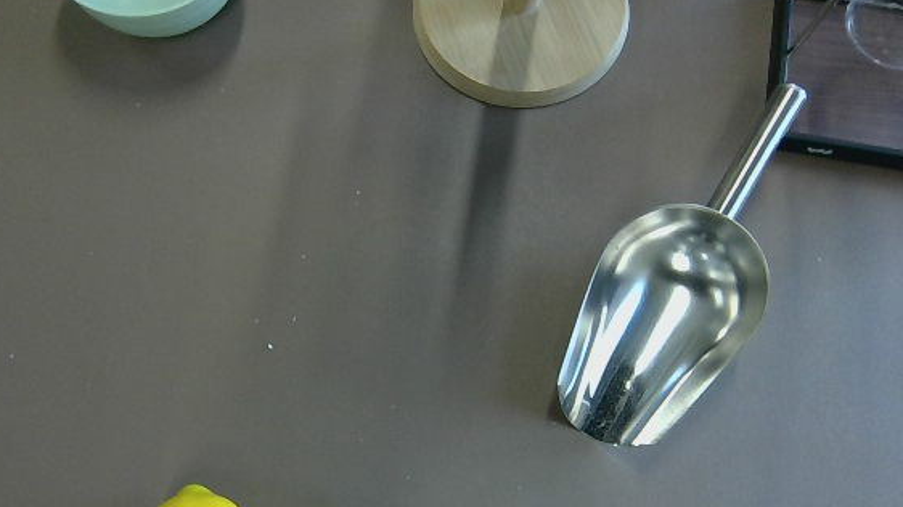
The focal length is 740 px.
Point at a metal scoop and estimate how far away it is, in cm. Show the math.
Pixel: (675, 296)
Opposite edges: (641, 217), (759, 319)
Size in pixels = sqrt((759 - 641)^2 + (319 - 217)^2) = 156 px
True size ≈ 9.0 cm
Distance = focal length * true size / size in pixels = 740 * 9.0 / 156 = 42.7 cm
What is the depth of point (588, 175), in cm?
49.7
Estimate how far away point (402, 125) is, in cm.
51.0
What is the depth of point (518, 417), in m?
0.457
